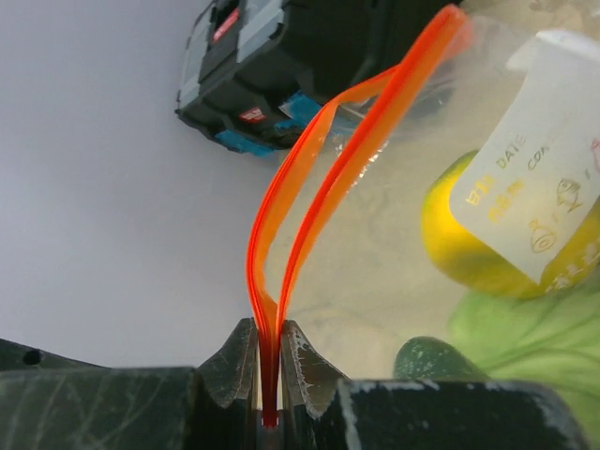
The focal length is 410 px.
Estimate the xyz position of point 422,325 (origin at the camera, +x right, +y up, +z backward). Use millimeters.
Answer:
(121, -101, -412)

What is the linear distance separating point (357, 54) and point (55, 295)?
545 millimetres

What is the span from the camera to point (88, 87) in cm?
63.8

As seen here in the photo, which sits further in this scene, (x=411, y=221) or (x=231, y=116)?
(x=231, y=116)

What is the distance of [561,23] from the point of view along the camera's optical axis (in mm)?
364

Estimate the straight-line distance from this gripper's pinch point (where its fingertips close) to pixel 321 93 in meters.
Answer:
0.310

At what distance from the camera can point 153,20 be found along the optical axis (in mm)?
698

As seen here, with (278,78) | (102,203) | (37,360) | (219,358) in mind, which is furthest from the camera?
(102,203)

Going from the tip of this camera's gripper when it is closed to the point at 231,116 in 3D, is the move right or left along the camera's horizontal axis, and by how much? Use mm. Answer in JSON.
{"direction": "left", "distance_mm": 88}

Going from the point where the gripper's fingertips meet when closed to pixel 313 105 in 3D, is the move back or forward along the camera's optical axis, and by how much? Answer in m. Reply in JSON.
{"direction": "forward", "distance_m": 0.289}

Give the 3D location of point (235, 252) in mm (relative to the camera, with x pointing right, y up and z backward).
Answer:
(-120, -52, -752)

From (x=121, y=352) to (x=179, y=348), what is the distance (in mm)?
96

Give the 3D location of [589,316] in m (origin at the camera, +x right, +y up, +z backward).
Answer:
(0.174, -0.055, -0.252)

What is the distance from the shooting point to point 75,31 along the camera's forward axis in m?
0.631

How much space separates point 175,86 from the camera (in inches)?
28.07

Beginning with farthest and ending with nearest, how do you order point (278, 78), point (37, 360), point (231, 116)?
point (231, 116) > point (278, 78) > point (37, 360)

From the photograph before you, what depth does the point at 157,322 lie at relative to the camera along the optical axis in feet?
2.202

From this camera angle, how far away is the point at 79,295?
0.611 m

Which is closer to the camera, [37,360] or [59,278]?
[37,360]

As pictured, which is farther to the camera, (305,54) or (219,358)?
(305,54)

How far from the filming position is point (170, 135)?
2.303 feet

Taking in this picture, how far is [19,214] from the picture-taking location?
0.576m

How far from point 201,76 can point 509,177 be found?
467mm

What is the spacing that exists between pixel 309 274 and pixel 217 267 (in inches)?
7.66

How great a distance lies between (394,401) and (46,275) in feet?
2.240

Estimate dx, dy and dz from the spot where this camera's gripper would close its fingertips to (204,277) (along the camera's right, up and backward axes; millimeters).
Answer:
(-160, -57, -574)

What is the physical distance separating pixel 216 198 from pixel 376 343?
40.1 cm
